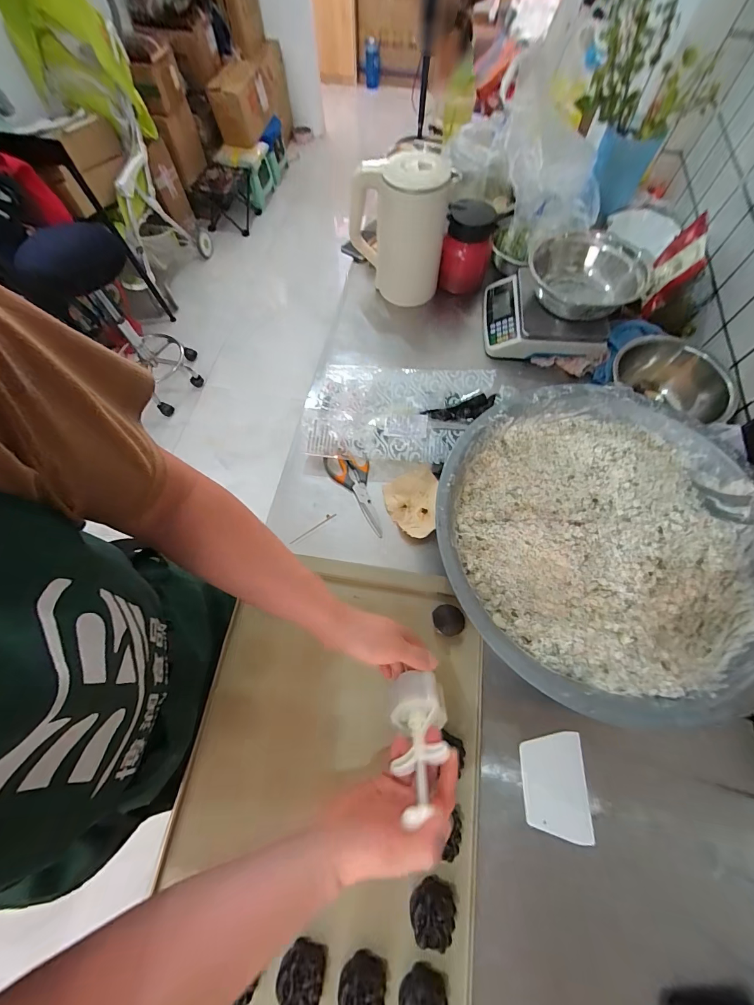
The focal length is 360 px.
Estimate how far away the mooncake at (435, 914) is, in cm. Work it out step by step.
Endpoints: (433, 875), (433, 950)
Real span ≈ 9.2 cm
Span in the image = 950 - 875 = 75 px
Distance from the camera = focal length · real span / span in the image = 360 · 9.2 / 75 = 44.2 cm
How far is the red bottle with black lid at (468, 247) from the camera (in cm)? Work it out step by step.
Endpoints: (476, 199), (459, 296)
Real span ≈ 22.9 cm
Span in the image = √((476 - 459)² + (296 - 199)²) = 98 px
Distance from the camera = focal length · real span / span in the image = 360 · 22.9 / 98 = 84.1 cm
